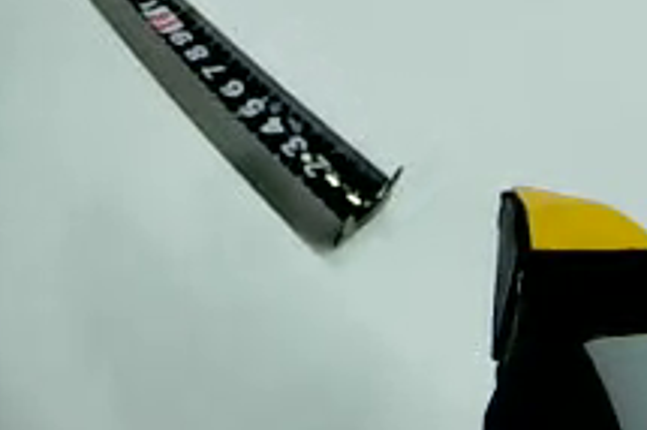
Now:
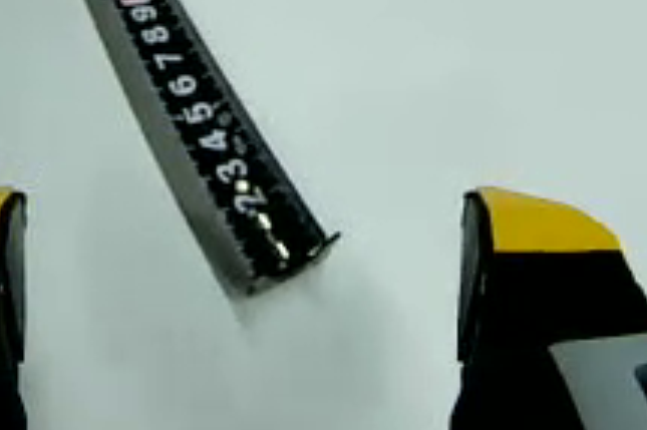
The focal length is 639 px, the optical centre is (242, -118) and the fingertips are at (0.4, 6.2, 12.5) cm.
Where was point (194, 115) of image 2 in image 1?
[249, 110]
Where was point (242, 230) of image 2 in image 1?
[318, 190]
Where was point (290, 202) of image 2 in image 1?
[349, 158]
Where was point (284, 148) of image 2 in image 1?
[328, 123]
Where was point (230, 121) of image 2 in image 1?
[281, 108]
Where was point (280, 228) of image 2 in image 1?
[349, 181]
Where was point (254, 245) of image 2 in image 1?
[332, 199]
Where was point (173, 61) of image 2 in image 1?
[218, 71]
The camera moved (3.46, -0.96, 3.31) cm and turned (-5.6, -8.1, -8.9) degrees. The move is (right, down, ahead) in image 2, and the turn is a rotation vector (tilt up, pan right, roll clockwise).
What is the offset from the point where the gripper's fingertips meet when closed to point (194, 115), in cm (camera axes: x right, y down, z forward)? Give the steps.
Same point in image 1: (249, 110)
Lens distortion: small
With the camera's turn undone = (249, 110) rotated by (5.6, 8.1, 8.9) degrees = (308, 49)
Shift in x = 308 - 194 = 114 px
Pixels from centre = 308 - 242 = 66 px
Depth = (focal length * move right - pixels from centre * move ahead) / shift = (639 * 3.46 - 66 * 3.31) / 114 = (2210.94 - 218.46) / 114 = 1992.48 / 114 = 17.5 cm
Right of the camera ~ -1.4 cm
Down from the camera ~ 6.7 cm
Offset = (right, down, depth) - fingertips = (-1.4, 6.7, 17.5) - (0.4, 6.2, 12.5) = (-1.8, 0.5, 5.0) cm
Between the fingers? no
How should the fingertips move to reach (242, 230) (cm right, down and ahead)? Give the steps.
Same point in image 1: (318, 190)
Lens distortion: noticeable, but triangulation still works here
With the camera's turn undone = (318, 190) rotated by (5.6, 8.1, 8.9) degrees = (363, 137)
Shift in x = 363 - 242 = 121 px
Pixels from centre = 363 - 242 = 121 px
Depth = (focal length * move right - pixels from centre * move ahead) / shift = (639 * 3.46 - 121 * 3.31) / 121 = (2210.94 - 400.51) / 121 = 1810.43 / 121 = 15.0 cm
Right of the camera ~ 0.0 cm
Down from the camera ~ 9.1 cm
Offset = (right, down, depth) - fingertips = (0.0, 9.1, 15.0) - (0.4, 6.2, 12.5) = (-0.4, 2.9, 2.5) cm
Between the fingers? no
